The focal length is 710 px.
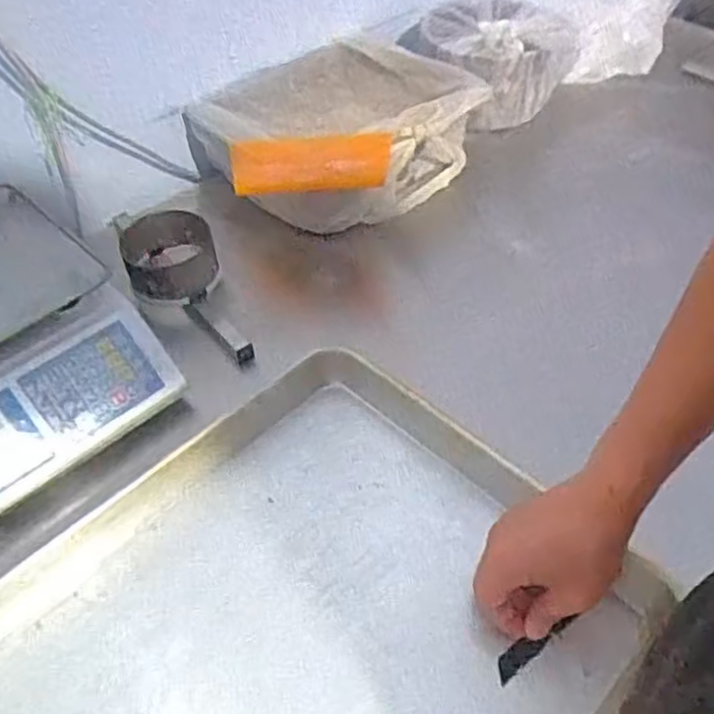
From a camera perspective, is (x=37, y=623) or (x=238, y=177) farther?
(x=238, y=177)

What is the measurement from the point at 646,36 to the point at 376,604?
1.02m

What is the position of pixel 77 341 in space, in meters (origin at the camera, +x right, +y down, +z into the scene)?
(-0.263, -0.014, 0.664)

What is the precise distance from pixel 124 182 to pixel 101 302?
30.6 centimetres

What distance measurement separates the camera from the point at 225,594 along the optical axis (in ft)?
1.92

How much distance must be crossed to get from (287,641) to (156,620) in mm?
109

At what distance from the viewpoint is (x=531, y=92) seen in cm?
102.2

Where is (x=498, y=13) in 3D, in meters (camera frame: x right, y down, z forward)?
(0.210, -0.512, 1.053)

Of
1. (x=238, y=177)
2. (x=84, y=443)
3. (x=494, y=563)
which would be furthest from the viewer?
(x=238, y=177)

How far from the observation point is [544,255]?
878mm

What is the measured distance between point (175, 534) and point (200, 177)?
0.56 meters

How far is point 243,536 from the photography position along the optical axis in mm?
617

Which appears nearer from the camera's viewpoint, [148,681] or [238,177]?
[148,681]

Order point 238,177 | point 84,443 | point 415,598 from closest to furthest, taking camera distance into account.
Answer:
point 415,598 < point 84,443 < point 238,177

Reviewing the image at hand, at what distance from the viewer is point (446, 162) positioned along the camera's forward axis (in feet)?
3.09

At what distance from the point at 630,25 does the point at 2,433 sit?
1056 millimetres

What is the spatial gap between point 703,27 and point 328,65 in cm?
67.8

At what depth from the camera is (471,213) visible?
3.007 feet

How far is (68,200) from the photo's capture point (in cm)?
90.3

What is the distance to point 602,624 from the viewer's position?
54.6cm

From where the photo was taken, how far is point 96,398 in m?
0.67

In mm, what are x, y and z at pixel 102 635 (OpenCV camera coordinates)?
(-205, 225, 571)

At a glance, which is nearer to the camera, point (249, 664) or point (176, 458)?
point (249, 664)
